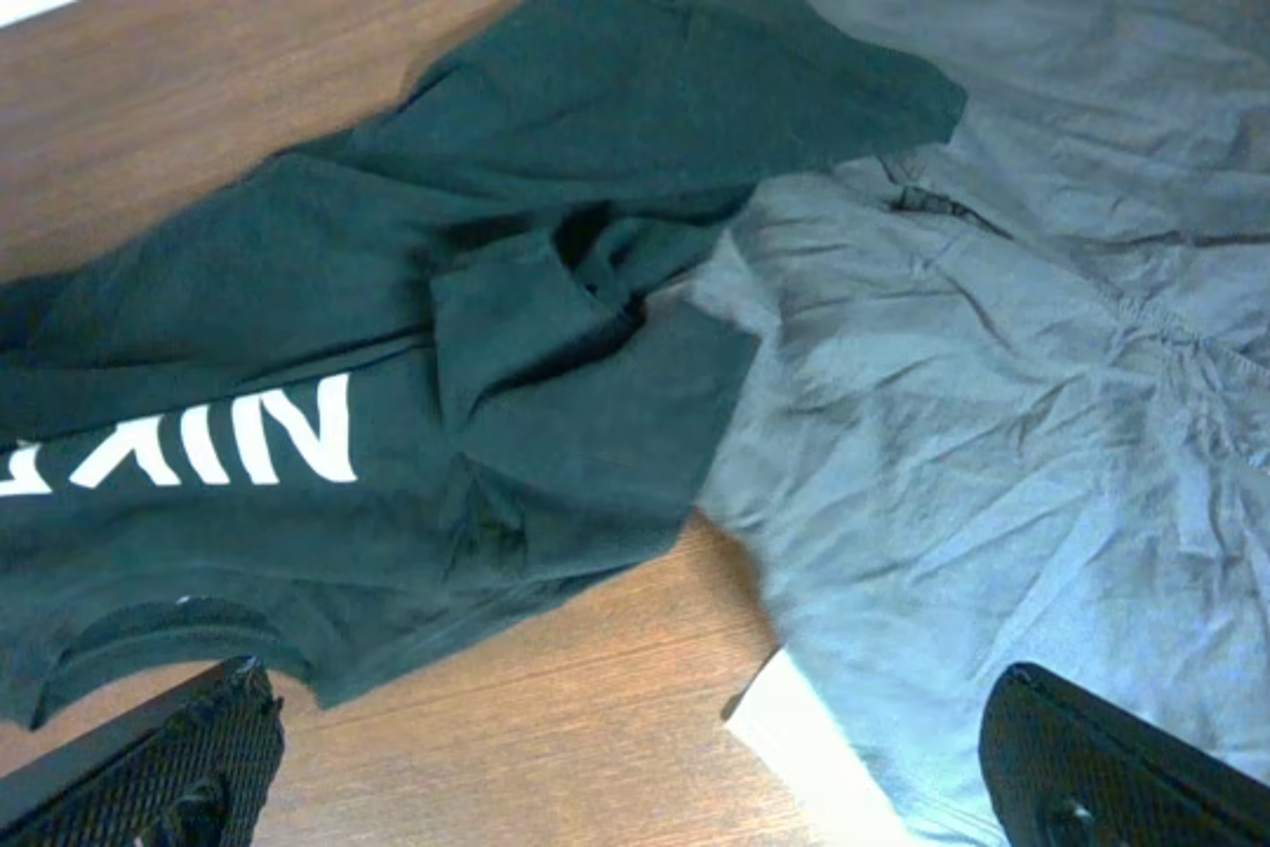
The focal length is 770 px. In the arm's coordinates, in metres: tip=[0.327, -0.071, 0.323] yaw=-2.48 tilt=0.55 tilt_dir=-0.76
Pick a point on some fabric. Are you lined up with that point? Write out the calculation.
Fabric: pixel (295, 438)
Spot straight below the gripper: (686, 553)
Gap right in the image ≈ -0.212 m
Gap up in the image ≈ 0.060 m
Image right, in the arm's axes = (cos(yaw), sin(yaw)) = (cos(-2.48), sin(-2.48)) = (-0.789, -0.614)
Image up, in the arm's axes = (-sin(yaw), cos(yaw)) = (0.614, -0.789)
Move = gap right × image right + gap up × image up = -0.212 × (-0.789, -0.614) + 0.060 × (0.614, -0.789) = (0.204, 0.083) m
New position = tip + move = (0.327, -0.071) + (0.204, 0.083) = (0.531, 0.012) m
Distance to move = √(0.204² + 0.083²) = 0.220 m
Lined up (within 0.02 m)? 0.220 ≥ 0.02, so no
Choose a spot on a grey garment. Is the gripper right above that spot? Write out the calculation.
Grey garment: pixel (1052, 471)
Spot straight below the gripper: (686, 553)
Gap right in the image ≈ 0.181 m
Gap up in the image ≈ 0.044 m
Image right, in the arm's axes = (cos(yaw), sin(yaw)) = (cos(-2.48), sin(-2.48)) = (-0.789, -0.614)
Image up, in the arm's axes = (-sin(yaw), cos(yaw)) = (0.614, -0.789)
Move = gap right × image right + gap up × image up = 0.181 × (-0.789, -0.614) + 0.044 × (0.614, -0.789) = (-0.116, -0.146) m
New position = tip + move = (0.327, -0.071) + (-0.116, -0.146) = (0.211, -0.217) m
Distance to move = √((-0.116)² + (-0.146)²) = 0.186 m
Lined up (within 0.02 m)? 0.186 ≥ 0.02, so no
